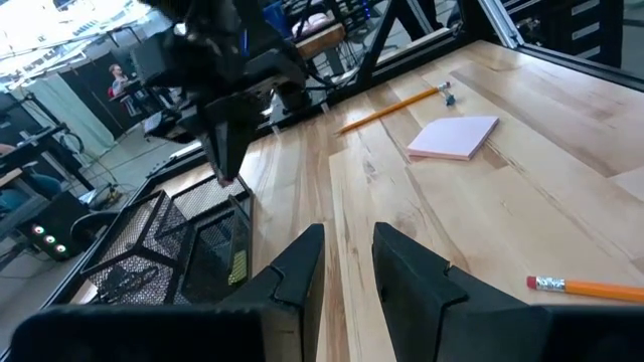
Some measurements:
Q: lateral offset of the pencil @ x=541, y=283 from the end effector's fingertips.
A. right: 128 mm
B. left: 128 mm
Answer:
A.
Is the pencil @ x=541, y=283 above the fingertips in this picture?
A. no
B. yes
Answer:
A.
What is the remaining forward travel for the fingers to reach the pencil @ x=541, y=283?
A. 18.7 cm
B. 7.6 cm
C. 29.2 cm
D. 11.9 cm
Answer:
B.
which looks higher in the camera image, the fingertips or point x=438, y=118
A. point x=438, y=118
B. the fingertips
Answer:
A.
